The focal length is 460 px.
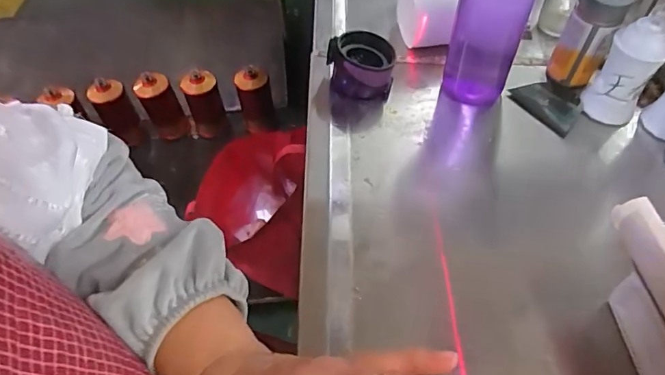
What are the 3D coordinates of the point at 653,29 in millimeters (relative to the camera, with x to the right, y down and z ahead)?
(309, -151, 431)

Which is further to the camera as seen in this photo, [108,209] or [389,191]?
[389,191]

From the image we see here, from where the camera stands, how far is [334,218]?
0.419 meters

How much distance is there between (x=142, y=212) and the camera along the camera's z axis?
1.057ft

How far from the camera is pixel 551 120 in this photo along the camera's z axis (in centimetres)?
49.5

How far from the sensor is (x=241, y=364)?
0.253 meters

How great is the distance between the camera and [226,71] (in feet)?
6.075

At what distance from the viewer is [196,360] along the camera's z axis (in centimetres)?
25.9

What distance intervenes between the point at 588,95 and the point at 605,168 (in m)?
0.100

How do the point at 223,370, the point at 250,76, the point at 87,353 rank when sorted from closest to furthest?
1. the point at 87,353
2. the point at 223,370
3. the point at 250,76

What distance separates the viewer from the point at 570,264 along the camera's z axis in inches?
23.87

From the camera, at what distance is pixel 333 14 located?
78.1 cm

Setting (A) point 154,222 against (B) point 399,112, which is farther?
(B) point 399,112

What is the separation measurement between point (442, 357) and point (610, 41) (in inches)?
16.49

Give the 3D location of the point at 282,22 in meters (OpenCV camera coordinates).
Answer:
(-0.173, -0.592, 1.725)

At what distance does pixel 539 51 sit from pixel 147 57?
173.4 centimetres

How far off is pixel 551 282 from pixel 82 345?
1.953ft

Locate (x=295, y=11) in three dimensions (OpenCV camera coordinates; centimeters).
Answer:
(-14.3, -71.4, 194.8)

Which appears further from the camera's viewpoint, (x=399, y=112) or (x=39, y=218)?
(x=399, y=112)

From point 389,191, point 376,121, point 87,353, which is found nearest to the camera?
point 87,353

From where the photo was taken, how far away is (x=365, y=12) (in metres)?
0.793

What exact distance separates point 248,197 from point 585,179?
2.203 ft

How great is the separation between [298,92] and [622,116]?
1291 millimetres
